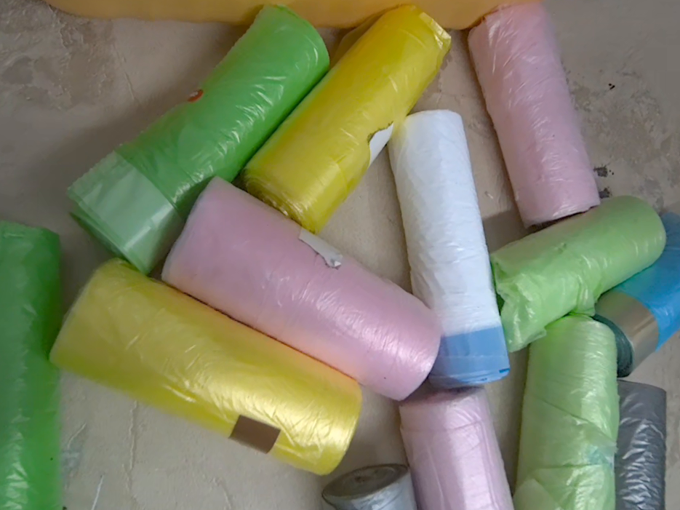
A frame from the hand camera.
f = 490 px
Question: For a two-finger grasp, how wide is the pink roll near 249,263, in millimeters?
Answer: 46

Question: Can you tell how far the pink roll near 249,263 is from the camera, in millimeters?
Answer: 212

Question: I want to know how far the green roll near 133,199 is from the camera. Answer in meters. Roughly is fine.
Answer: 0.21

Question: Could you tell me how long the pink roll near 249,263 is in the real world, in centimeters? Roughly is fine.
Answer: 13

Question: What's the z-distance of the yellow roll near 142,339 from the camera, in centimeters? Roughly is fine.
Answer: 19

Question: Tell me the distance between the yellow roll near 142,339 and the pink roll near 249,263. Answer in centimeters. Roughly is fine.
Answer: 5

